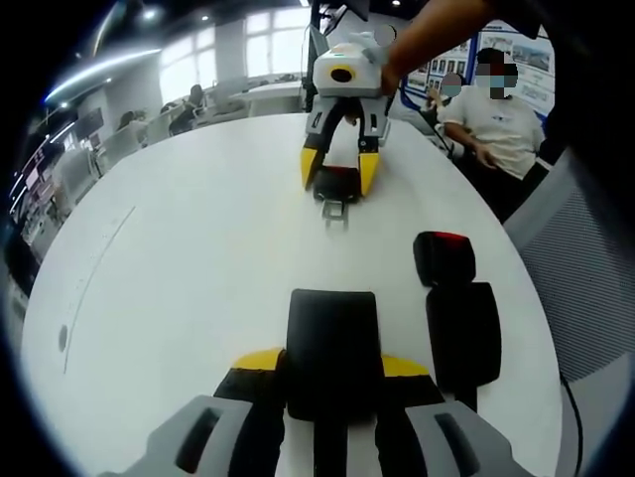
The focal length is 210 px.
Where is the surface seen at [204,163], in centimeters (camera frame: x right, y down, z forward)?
(-22.5, -16.9, 31.4)

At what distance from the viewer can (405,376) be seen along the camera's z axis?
0.261 ft

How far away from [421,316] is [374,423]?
87mm

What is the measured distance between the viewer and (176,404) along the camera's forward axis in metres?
0.091

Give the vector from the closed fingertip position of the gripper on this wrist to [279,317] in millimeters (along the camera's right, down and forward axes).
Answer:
(-38, -14, 29)

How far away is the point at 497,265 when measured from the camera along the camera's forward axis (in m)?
0.178

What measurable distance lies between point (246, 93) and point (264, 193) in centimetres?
204.2

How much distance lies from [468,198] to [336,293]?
0.273m

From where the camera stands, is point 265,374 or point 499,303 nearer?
point 265,374

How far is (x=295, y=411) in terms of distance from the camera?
0.083m

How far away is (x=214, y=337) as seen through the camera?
130 millimetres

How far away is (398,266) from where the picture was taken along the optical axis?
0.176m

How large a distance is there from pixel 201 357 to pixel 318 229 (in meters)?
0.153

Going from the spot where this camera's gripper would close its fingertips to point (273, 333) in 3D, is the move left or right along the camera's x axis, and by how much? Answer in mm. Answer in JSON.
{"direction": "left", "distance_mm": 41}

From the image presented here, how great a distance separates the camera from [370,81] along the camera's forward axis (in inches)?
6.86

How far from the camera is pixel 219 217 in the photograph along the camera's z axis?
0.213 meters

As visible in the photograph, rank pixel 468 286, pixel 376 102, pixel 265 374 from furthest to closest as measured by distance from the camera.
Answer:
pixel 376 102, pixel 468 286, pixel 265 374

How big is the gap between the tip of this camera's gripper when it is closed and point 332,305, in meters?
0.030

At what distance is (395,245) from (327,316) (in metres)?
0.109

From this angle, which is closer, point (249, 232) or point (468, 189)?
point (249, 232)

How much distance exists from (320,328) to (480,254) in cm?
19.4

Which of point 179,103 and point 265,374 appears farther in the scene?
point 179,103

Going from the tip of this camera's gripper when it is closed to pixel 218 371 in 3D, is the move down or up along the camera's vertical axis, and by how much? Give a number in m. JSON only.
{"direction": "down", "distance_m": 0.021}

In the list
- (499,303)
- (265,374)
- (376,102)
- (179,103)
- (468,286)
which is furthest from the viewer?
(179,103)

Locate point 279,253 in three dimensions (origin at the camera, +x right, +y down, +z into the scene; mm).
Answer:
(-42, -1, 182)

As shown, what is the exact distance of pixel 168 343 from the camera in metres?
0.121

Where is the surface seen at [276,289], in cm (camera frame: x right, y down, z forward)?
(-3.9, 2.7, 15.9)
